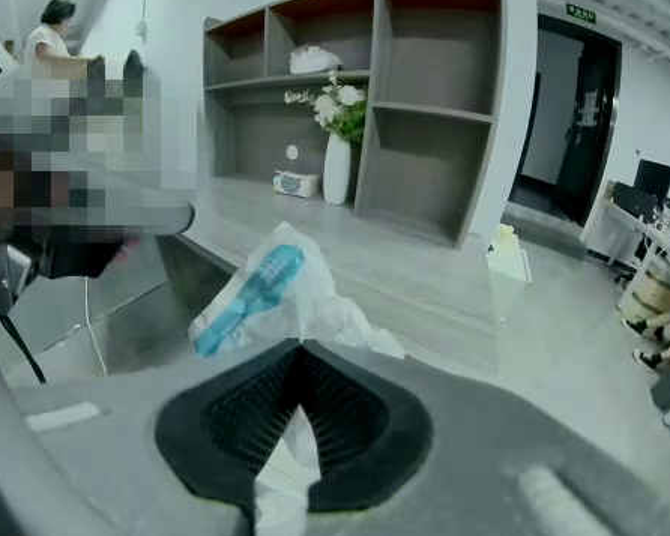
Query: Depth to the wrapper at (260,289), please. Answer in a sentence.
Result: The picture puts the wrapper at (260,289) at a depth of 12.7 cm.
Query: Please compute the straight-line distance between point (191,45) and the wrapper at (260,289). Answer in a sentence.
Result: The direct distance between point (191,45) and the wrapper at (260,289) works out to 123.3 cm.
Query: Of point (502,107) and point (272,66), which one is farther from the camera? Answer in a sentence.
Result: When point (272,66) and point (502,107) are compared by camera distance, the farther is point (272,66).
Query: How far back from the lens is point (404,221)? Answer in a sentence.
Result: In camera coordinates, point (404,221) has a depth of 56.6 cm.
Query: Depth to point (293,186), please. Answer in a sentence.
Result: The distance between the lens and point (293,186) is 61.9 cm.
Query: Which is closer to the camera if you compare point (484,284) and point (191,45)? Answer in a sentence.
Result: Of point (484,284) and point (191,45), the shallower in depth is point (484,284).
